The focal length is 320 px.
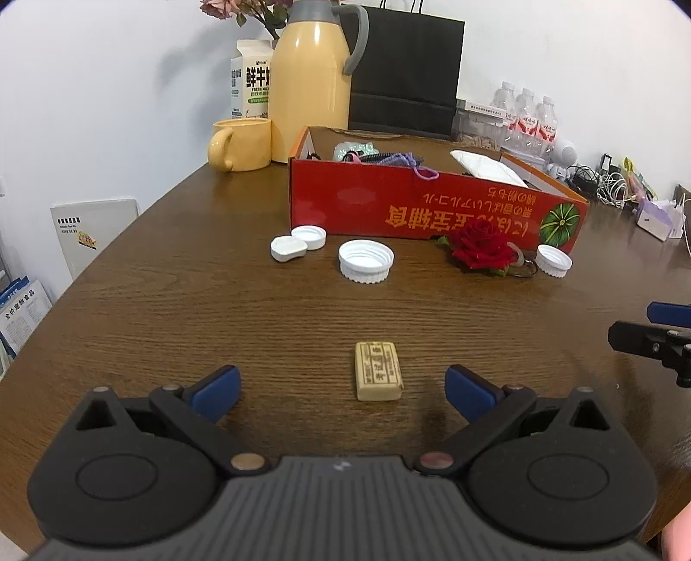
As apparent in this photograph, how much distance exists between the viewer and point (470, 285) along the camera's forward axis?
0.816 feet

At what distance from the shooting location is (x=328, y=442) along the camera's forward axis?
13.5 centimetres

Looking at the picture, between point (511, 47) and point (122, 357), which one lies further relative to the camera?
point (511, 47)

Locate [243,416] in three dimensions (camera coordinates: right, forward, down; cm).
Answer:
(-4.8, 14.2, 6.2)

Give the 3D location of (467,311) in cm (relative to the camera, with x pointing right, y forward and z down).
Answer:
(8.9, 22.0, 1.7)

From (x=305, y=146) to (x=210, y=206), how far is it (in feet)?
0.434

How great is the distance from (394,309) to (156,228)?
10.21 inches

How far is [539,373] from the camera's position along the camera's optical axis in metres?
0.174

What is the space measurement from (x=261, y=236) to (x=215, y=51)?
0.633 metres

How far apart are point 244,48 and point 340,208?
0.450 m

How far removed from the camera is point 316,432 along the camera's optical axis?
14.0 cm

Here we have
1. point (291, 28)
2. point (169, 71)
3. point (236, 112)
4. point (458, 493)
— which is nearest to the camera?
point (458, 493)

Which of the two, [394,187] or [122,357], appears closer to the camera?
[122,357]

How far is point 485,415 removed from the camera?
0.077 m

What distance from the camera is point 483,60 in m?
0.584

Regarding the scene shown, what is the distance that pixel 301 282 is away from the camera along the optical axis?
0.771 ft

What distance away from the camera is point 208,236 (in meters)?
0.286

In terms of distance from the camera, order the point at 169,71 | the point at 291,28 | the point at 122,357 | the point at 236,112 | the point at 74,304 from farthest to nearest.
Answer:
the point at 169,71
the point at 236,112
the point at 291,28
the point at 74,304
the point at 122,357

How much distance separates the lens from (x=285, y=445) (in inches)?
5.20

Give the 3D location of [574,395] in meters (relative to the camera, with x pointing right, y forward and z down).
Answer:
(0.072, 0.078, 0.033)

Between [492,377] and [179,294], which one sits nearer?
[492,377]

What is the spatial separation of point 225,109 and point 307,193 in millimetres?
590

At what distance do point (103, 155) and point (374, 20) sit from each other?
81.1 centimetres
